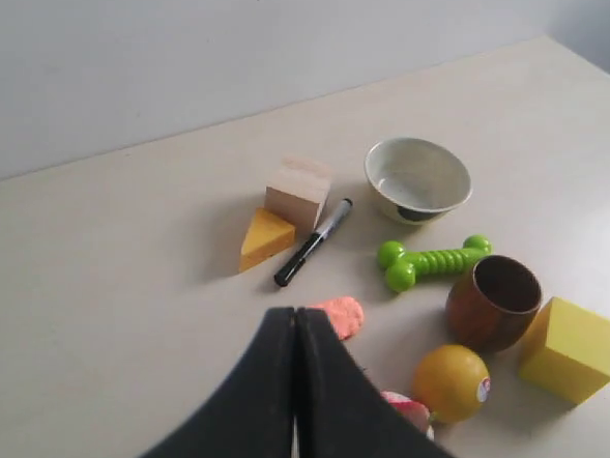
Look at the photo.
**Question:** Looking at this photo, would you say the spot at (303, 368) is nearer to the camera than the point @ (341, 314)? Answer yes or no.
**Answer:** yes

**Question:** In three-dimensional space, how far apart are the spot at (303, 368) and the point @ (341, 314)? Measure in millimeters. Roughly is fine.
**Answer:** 410 mm

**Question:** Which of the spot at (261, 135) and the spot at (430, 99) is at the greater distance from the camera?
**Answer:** the spot at (430, 99)

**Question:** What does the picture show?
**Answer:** A dark gripper over a light table with scattered toys, blocks, a marker, a bowl and a cup.

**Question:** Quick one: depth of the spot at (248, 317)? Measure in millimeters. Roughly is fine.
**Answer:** 496 mm

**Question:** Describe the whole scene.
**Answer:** Several small objects sit on a pale tabletop in front of a plain light wall. They include a white bowl, a brown cup, a green bone-shaped toy, a marker, some blocks and a round yellow-orange object. A dark gripper reaches in from the bottom edge.

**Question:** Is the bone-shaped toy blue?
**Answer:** No, the bone-shaped toy is green.

